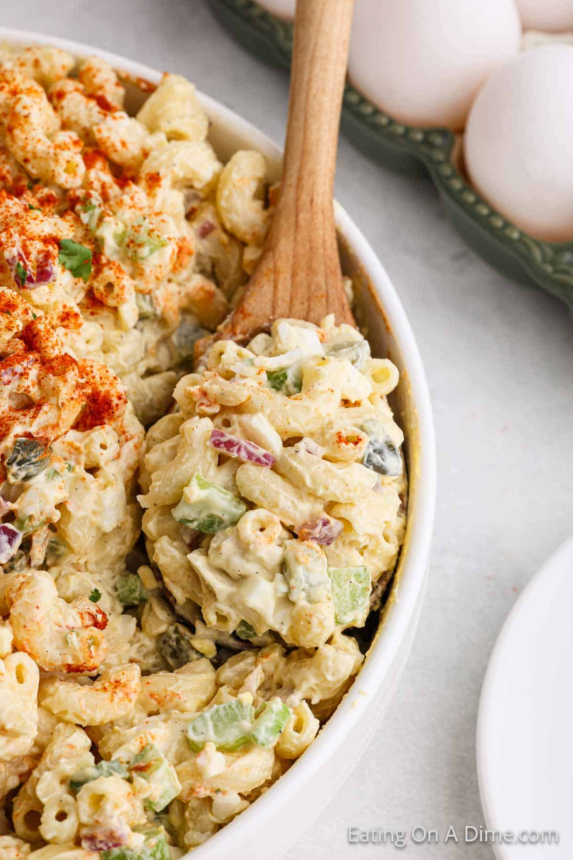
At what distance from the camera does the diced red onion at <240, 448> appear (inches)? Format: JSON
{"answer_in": 13.3}
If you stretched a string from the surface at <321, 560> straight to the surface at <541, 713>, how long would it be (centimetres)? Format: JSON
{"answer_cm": 10.0}
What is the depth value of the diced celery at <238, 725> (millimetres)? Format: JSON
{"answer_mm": 318}
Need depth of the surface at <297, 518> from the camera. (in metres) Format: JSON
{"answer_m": 0.335}
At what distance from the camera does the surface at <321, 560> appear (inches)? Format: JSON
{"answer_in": 12.9}
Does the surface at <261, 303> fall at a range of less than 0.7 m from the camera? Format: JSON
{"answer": true}
